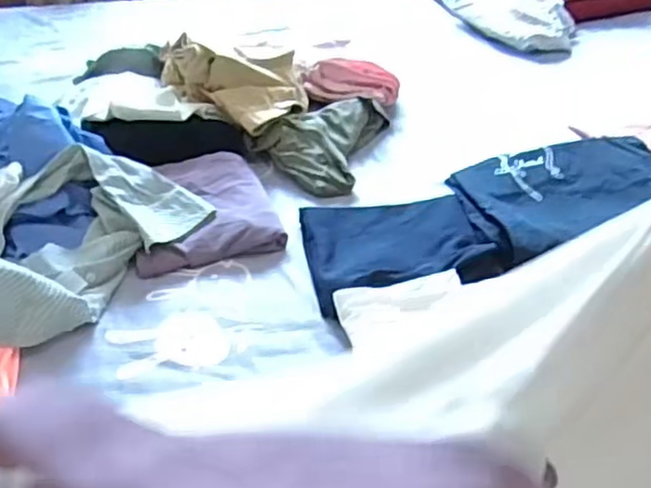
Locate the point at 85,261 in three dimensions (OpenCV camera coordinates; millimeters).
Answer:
(-286, 23, 768)

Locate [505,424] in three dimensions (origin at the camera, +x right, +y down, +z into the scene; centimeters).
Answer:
(4.3, 4.3, 15.4)

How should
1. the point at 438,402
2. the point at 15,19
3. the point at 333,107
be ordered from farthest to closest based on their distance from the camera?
the point at 15,19
the point at 333,107
the point at 438,402

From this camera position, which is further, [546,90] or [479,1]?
[479,1]

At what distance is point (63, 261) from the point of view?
2.495 ft

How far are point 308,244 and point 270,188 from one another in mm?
162

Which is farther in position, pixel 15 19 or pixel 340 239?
pixel 15 19

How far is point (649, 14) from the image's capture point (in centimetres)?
144.2

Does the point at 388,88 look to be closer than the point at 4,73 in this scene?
Yes

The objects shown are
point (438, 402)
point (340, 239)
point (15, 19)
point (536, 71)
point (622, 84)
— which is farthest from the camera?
point (15, 19)

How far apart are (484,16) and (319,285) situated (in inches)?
33.11

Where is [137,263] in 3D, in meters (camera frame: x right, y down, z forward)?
(-0.230, 0.026, 0.790)

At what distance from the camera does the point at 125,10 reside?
5.052 feet

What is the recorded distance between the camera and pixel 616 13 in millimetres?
1454

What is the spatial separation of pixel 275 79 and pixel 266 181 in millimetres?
188

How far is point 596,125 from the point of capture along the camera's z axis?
1054 mm

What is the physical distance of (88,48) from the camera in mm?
1382

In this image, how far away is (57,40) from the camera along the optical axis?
4.624 feet

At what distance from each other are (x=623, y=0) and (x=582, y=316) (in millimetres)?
1486

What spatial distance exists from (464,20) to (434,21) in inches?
2.94

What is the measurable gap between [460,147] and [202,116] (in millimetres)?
396

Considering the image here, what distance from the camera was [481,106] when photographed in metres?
1.172

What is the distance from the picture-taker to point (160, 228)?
0.815 metres
